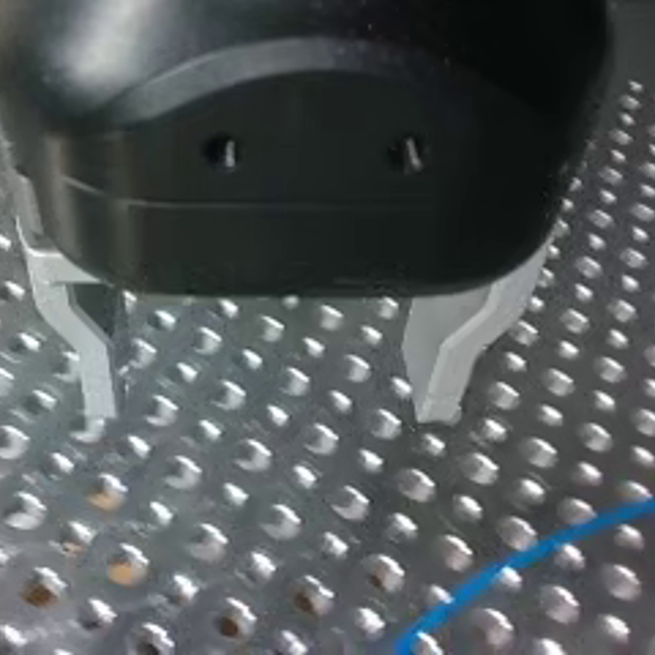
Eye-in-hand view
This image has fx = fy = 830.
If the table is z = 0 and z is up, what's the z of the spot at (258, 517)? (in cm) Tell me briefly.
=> Its height is 0.0 cm.
